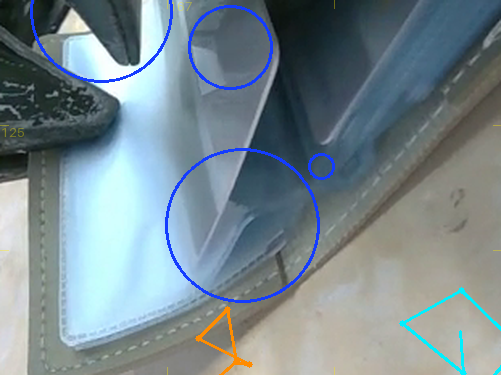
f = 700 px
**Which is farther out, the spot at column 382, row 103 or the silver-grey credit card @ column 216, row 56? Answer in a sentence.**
Between the spot at column 382, row 103 and the silver-grey credit card @ column 216, row 56, the object deeper in the scene is the silver-grey credit card @ column 216, row 56.

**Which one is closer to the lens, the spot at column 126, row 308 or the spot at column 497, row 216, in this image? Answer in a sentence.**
From the camera's viewpoint, the closer of the spot at column 126, row 308 and the spot at column 497, row 216 is the spot at column 497, row 216.

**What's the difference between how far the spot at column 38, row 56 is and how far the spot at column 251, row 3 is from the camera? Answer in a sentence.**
Along the optical axis, the spot at column 38, row 56 is offset behind the spot at column 251, row 3 by 6.4 centimeters.

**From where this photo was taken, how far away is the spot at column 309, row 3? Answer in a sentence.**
The camera depth at the spot at column 309, row 3 is 11.6 centimeters.

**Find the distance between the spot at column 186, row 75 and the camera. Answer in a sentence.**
By my estimate, the spot at column 186, row 75 is 14.2 centimeters from the camera.

